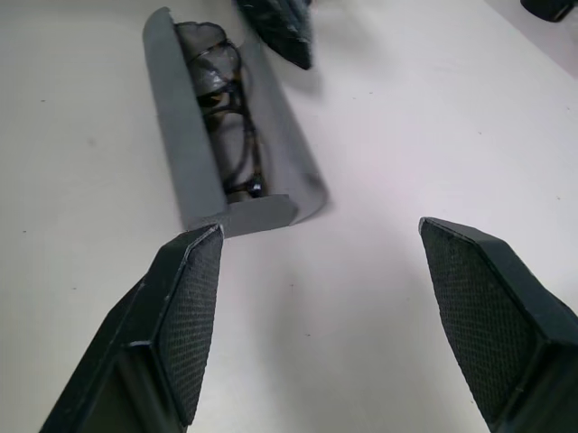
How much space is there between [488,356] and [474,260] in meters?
0.019

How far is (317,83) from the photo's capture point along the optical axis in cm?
25.0

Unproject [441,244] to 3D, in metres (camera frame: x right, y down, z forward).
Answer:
(0.039, 0.007, 0.090)

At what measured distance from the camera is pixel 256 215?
0.563 ft

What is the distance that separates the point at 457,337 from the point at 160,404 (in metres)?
0.064

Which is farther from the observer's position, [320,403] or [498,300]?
[320,403]

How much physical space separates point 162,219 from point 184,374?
11.1cm

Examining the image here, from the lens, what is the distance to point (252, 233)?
0.577 ft

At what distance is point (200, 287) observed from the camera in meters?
0.079

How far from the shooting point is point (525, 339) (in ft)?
0.195

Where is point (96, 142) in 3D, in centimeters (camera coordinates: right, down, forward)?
(-9.8, -3.8, 18.3)

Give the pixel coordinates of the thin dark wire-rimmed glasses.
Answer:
[233, 116]

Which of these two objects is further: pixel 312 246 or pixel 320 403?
pixel 312 246

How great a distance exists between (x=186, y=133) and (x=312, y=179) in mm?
71

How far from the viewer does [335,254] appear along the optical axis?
17.8cm

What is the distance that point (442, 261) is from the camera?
8.9 centimetres

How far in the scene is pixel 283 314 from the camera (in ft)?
0.510

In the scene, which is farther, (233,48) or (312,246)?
(233,48)
